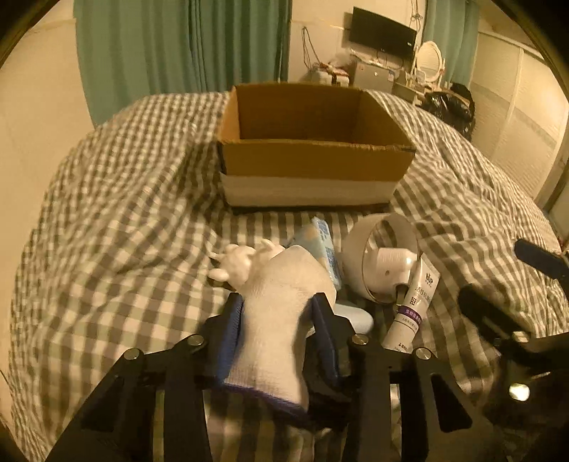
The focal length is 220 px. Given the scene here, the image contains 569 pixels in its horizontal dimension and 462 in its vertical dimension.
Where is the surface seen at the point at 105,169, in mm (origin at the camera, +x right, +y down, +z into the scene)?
(-274, -118, 255)

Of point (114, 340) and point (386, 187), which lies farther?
point (386, 187)

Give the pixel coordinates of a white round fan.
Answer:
[384, 256]

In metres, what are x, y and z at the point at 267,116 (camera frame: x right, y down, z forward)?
(-0.016, -0.219, 0.330)

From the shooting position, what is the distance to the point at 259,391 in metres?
0.074

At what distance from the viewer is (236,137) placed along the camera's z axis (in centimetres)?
30.3

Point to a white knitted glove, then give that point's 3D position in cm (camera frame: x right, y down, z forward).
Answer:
(280, 305), at (0.2, 3.2, 11.2)

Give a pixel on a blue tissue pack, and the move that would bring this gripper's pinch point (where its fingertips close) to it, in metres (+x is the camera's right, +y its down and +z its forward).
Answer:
(325, 248), offset (0.045, -0.030, 0.063)

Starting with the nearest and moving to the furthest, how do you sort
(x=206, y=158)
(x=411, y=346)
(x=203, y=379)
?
(x=203, y=379), (x=411, y=346), (x=206, y=158)

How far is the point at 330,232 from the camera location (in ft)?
0.840

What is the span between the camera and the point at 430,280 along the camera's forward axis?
152 millimetres

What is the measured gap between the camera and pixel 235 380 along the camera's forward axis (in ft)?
0.255

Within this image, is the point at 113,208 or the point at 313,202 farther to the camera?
the point at 313,202

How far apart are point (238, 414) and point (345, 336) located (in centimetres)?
7.3

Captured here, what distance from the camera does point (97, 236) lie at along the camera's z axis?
5.82 inches

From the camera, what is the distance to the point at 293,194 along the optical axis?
24.4 cm

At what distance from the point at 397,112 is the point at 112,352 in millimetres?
578

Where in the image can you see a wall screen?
(382, 32)

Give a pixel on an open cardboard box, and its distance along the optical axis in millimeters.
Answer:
(309,160), 204 millimeters

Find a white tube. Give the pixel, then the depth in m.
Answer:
(414, 305), 0.141 m

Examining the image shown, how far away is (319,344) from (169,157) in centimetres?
32.2

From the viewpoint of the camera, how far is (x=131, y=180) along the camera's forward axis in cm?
25.7

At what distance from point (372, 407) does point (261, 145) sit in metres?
0.204
